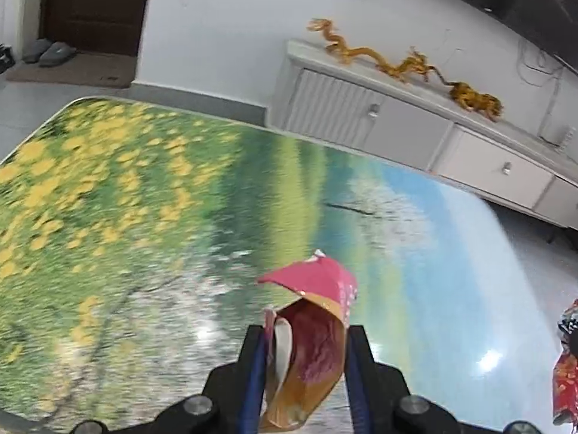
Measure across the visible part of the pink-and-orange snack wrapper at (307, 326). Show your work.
Real size ≈ 5.7 cm
Opposite edges: (307, 258), (309, 418)
Size in the image = sqrt((309 - 307)^2 + (418 - 258)^2) = 160 px
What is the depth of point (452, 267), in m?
0.35
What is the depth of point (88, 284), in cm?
21.2
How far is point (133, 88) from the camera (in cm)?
136.6
